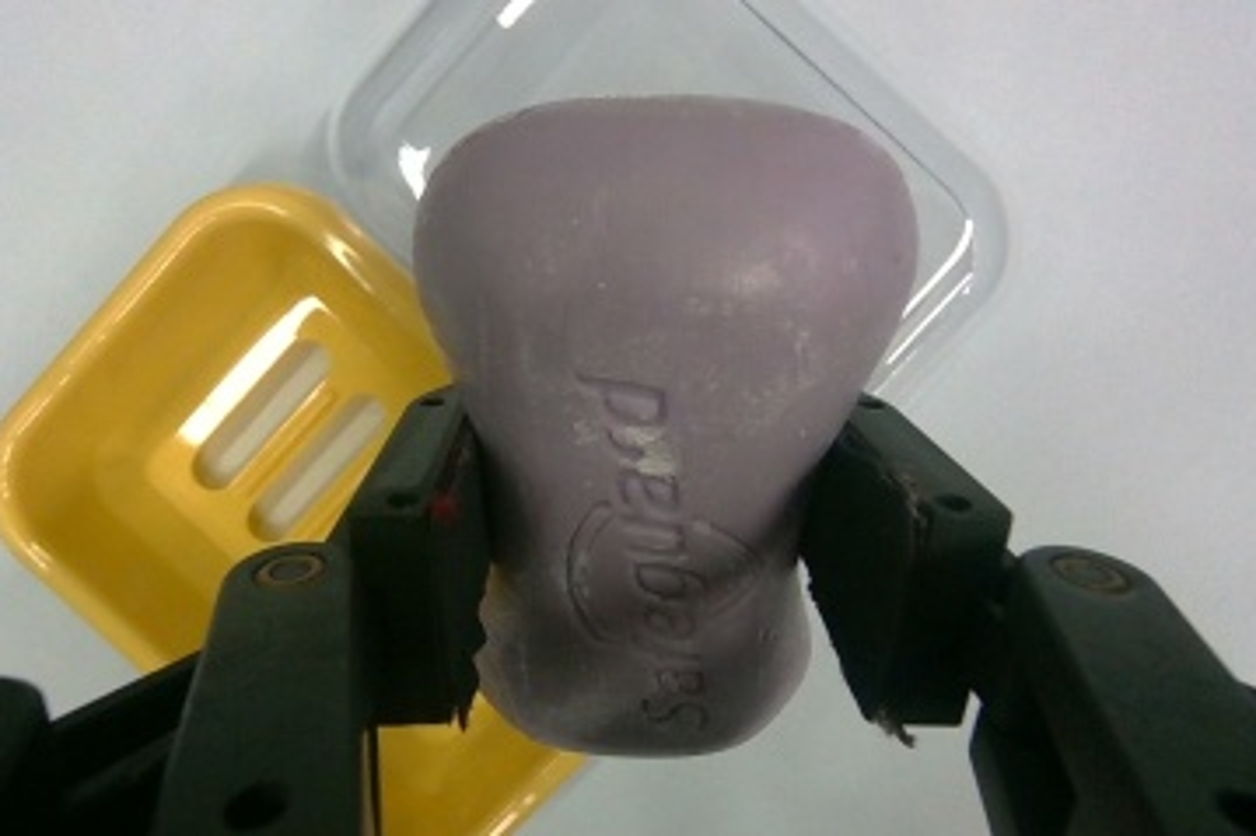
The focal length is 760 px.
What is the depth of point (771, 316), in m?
0.066
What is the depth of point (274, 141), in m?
0.177
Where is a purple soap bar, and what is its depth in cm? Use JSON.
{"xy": [662, 239], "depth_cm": 6.5}
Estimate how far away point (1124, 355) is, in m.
0.174
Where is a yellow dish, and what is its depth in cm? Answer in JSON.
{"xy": [194, 431], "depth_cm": 17.3}
